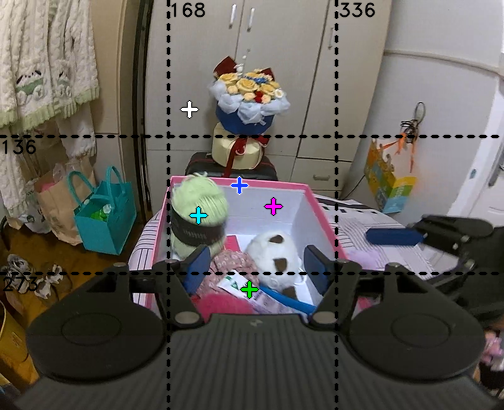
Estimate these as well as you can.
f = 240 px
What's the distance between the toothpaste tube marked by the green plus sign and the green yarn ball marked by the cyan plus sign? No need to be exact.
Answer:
about 4 inches
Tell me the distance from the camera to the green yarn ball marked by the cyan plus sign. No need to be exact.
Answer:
about 10 inches
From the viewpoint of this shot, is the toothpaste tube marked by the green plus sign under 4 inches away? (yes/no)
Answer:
no
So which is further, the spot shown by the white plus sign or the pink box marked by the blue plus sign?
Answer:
the spot shown by the white plus sign
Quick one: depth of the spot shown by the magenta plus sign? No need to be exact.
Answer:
about 14 inches
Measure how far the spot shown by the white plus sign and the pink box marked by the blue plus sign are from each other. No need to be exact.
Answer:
about 27 inches
